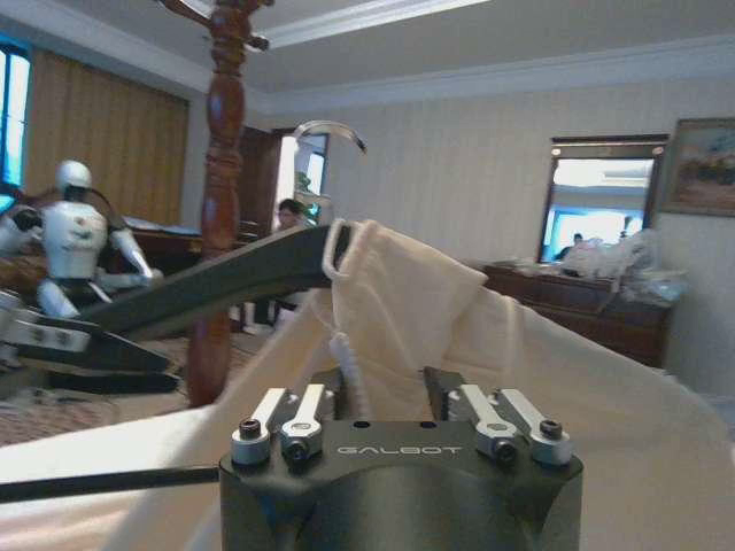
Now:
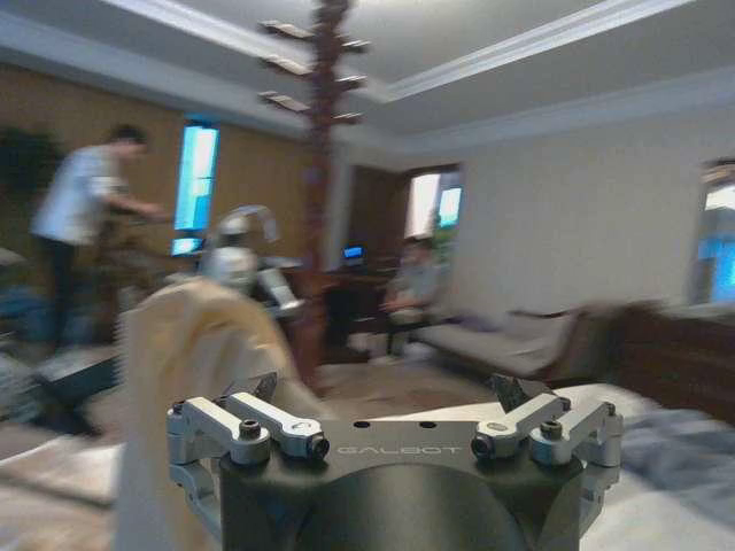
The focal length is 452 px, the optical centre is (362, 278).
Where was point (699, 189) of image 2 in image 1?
[550, 162]
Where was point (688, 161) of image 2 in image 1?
[538, 136]
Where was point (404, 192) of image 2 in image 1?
[274, 152]
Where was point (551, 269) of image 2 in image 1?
[421, 233]
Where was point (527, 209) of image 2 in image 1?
[398, 175]
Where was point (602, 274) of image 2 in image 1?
[466, 238]
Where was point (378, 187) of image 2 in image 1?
[244, 146]
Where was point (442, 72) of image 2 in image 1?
[319, 25]
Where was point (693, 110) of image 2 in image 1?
[542, 91]
